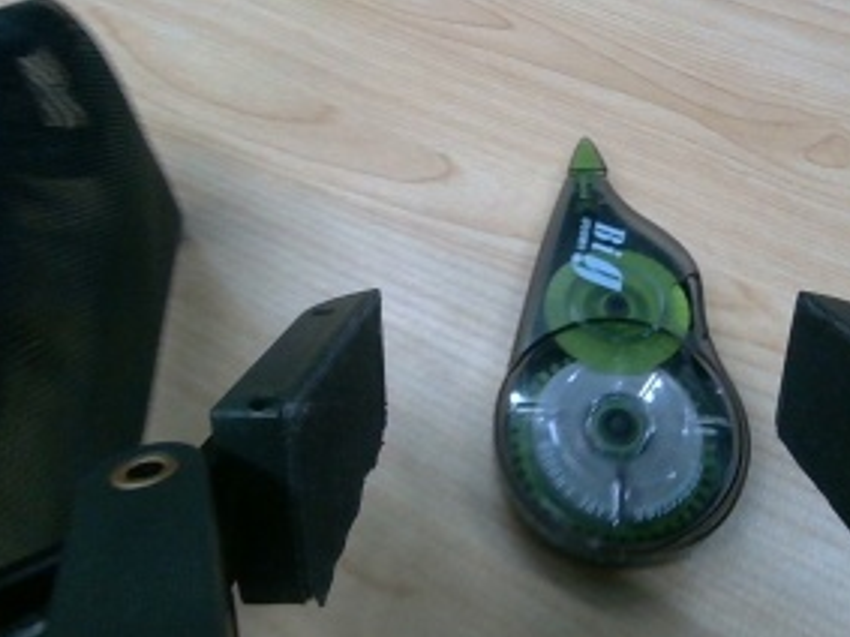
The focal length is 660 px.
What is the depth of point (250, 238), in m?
0.164
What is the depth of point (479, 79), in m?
0.196
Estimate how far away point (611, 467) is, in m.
0.121
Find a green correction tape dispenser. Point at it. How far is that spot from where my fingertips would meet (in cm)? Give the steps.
Where the fingertips would meet: at (570, 347), depth ≈ 11.2 cm
Green correction tape dispenser: at (620, 425), depth ≈ 12.5 cm
Forward = object depth − fingertip depth = 12.5 − 11.2 = 1.3 cm
Right of the fingertips ≈ 1.1 cm
Down from the fingertips ≈ 1.6 cm
Distance = √(forward² + right² + down²) = √(1.3² + 1.1² + 1.6²) = 2.3 cm
